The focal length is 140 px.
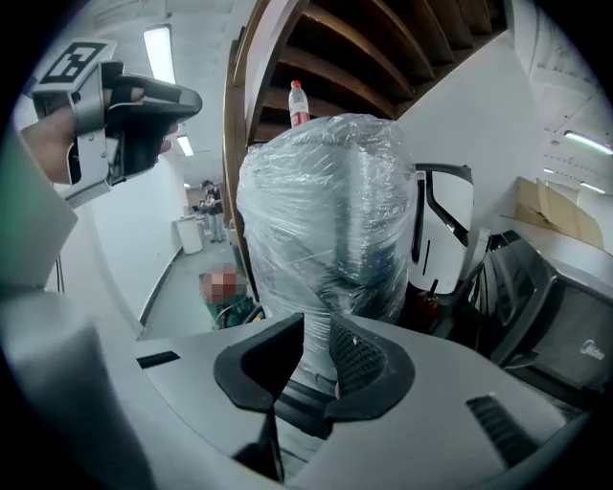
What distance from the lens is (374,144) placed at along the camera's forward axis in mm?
238

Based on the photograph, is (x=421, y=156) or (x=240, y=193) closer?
(x=240, y=193)

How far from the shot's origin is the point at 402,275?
402 millimetres

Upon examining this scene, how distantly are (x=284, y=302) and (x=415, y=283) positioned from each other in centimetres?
89.2

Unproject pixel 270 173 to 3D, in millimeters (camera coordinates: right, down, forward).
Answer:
(-104, -183, 348)

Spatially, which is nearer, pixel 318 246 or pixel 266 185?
pixel 318 246

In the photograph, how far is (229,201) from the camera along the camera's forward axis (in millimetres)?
952

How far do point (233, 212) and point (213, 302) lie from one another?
2.061 feet

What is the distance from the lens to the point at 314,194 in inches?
11.19

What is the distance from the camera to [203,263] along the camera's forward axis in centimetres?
208.5

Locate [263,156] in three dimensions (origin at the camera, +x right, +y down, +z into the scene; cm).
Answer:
(-12.8, -23.9, 35.1)

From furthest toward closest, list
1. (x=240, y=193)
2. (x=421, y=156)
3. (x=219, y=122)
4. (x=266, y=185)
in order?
(x=219, y=122)
(x=421, y=156)
(x=240, y=193)
(x=266, y=185)

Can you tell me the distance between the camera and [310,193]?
11.35 inches

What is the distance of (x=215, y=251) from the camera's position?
258.5 cm

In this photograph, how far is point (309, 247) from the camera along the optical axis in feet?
1.082

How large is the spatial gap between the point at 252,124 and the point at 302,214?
0.862 m

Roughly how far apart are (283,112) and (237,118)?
1.111ft
